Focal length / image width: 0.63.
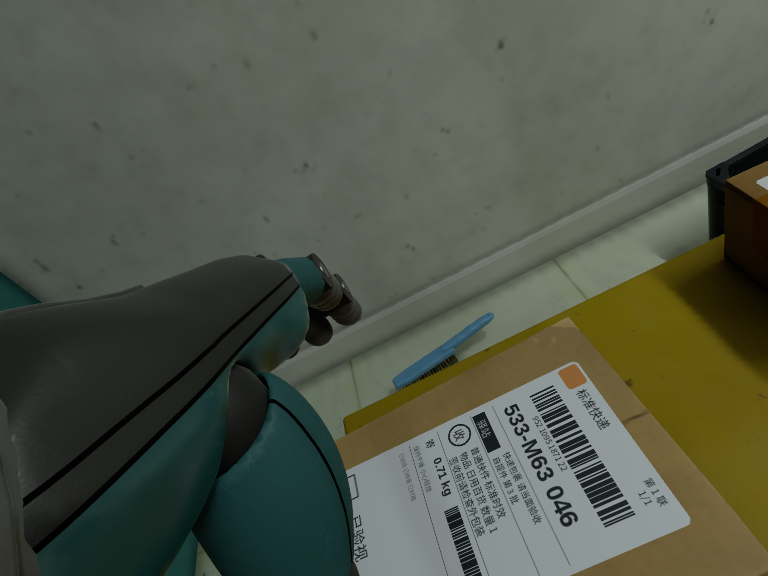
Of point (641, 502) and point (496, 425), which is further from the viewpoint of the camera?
point (496, 425)

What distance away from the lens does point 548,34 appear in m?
0.94

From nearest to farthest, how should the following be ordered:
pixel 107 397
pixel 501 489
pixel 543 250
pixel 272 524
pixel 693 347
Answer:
pixel 107 397 < pixel 272 524 < pixel 501 489 < pixel 693 347 < pixel 543 250

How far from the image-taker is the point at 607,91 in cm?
103.3

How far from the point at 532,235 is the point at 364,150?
1.588 ft

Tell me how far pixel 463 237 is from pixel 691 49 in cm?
60.3

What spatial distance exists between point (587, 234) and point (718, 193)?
1.062 feet

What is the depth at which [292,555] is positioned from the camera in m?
0.09

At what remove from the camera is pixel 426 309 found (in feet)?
4.21

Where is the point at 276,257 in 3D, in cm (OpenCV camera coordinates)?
(-24.3, -6.9, 111.2)

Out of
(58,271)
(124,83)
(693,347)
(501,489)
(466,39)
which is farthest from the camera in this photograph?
(58,271)

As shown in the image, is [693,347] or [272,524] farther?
[693,347]

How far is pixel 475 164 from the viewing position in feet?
3.52

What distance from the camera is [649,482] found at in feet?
0.58

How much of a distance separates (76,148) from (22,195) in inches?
5.77

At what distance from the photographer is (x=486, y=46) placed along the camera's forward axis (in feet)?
3.04

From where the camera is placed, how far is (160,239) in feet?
3.37

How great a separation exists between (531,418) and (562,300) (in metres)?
1.02

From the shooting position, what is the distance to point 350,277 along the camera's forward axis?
46.78 inches

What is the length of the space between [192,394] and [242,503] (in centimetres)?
2.4

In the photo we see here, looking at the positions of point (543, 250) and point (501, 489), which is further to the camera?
point (543, 250)

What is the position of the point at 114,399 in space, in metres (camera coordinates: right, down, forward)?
(-0.034, 0.014, 0.062)

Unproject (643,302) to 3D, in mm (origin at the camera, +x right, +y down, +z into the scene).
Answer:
(187, 10, 353)
